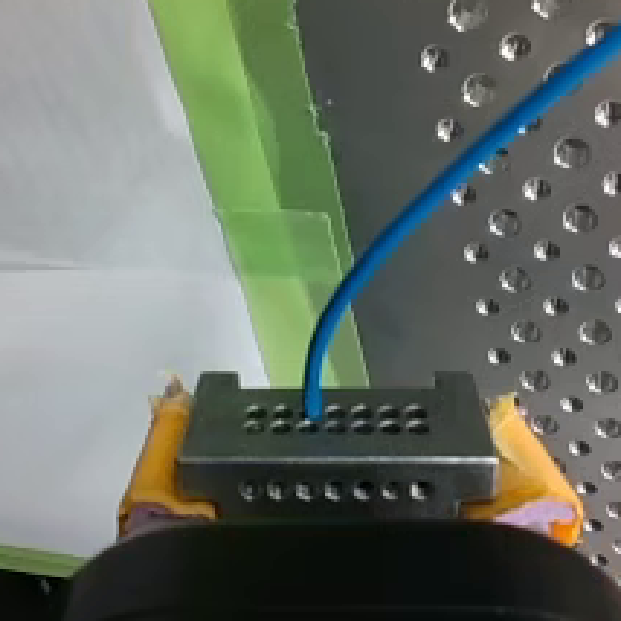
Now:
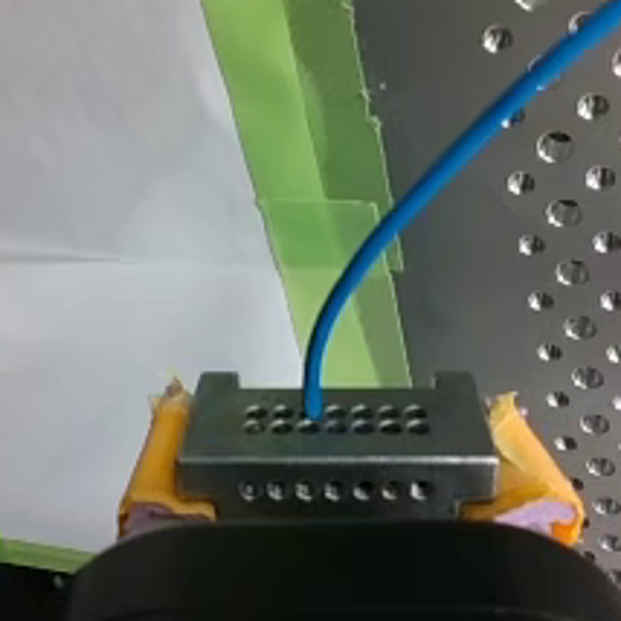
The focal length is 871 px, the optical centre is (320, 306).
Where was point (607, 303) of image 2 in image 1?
[550, 308]
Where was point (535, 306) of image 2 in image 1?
[483, 311]
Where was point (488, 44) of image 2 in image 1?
[426, 64]
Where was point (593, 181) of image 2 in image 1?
[530, 192]
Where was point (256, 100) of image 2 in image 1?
[211, 115]
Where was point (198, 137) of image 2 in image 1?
[157, 150]
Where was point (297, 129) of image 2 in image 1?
[250, 142]
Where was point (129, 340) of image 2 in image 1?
[98, 347]
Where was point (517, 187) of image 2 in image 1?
[460, 198]
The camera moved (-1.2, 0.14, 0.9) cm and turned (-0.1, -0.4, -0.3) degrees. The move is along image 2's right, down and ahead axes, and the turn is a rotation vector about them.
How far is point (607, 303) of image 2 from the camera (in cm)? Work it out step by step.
Match in image 1: (550, 308)
Lens distortion: small
Corrected for the turn = (550, 308) rotated by (0.1, 0.4, 0.3) degrees = (557, 308)
Disparity in x = 557 - 607 = -50 px
Pixels from centre = 557 - 320 = 237 px
Depth = (focal length * move right - pixels from centre * move ahead) / disparity = (871 * (-1.2) - 237 * 0.9) / (-50) = (-1045.2 - 213.3) / (-50) = -1258.5 / (-50) = 25.2 cm
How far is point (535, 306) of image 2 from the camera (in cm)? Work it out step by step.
Match in image 1: (483, 311)
Lens distortion: small
Corrected for the turn = (483, 311) rotated by (0.1, 0.4, 0.3) degrees = (489, 310)
Disparity in x = 489 - 535 = -46 px
Pixels from centre = 489 - 320 = 169 px
Depth = (focal length * move right - pixels from centre * move ahead) / disparity = (871 * (-1.2) - 169 * 0.9) / (-46) = (-1045.2 - 152.1) / (-46) = -1197.3 / (-46) = 26.0 cm
